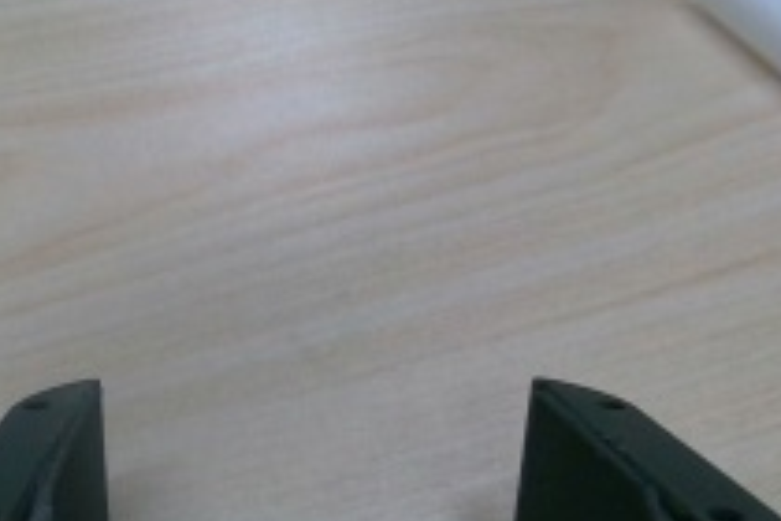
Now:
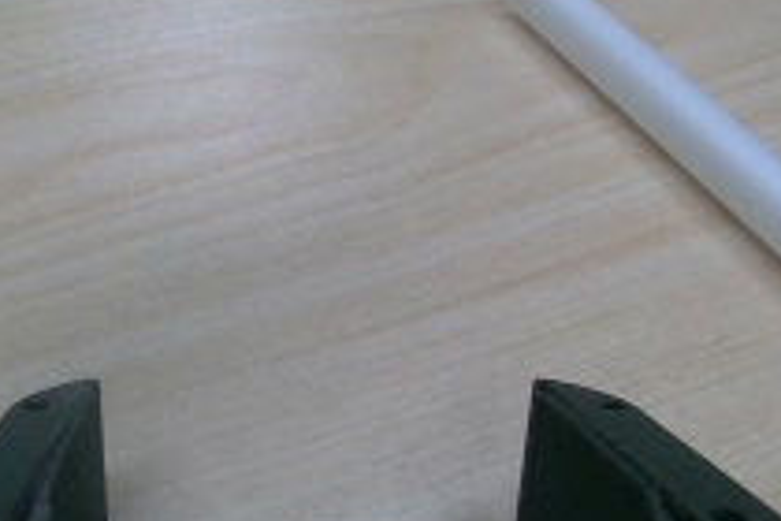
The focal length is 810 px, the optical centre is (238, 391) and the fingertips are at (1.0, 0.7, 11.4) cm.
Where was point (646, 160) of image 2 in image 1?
out of view
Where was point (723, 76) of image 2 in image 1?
out of view
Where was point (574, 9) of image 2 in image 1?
[766, 0]
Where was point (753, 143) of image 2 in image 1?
out of view
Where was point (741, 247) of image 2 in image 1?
out of view
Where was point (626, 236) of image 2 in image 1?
out of view
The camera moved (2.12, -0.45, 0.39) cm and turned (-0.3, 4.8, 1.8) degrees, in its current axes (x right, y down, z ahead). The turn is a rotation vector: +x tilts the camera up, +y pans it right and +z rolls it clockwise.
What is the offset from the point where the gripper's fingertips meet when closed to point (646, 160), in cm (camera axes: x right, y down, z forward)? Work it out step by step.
Match in image 1: out of view, so can't triangulate
Estimated depth ≈ 15.7 cm
Right of the camera = (x - centre x) · depth / focal length = (646 - 238) · 15.7 / 810 = 7.9 cm
Down from the camera = (y - centre y) · depth / focal length = (160 - 391) · 15.7 / 810 = -4.5 cm
From the fingertips = (right, down, depth) - fingertips = (7.9, -4.5, 15.7) - (1.0, 0.7, 11.4) = (6.9, -5.2, 4.3) cm
Between the fingers? no
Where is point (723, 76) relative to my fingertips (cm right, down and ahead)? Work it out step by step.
Match in image 1: out of view, so can't triangulate
Estimated depth ≈ 17.2 cm
Right of the camera ≈ 10.4 cm
Down from the camera ≈ -6.8 cm
From the fingertips = (right, down, depth) - fingertips = (10.4, -6.8, 17.2) - (1.0, 0.7, 11.4) = (9.4, -7.5, 5.8) cm
Between the fingers? no
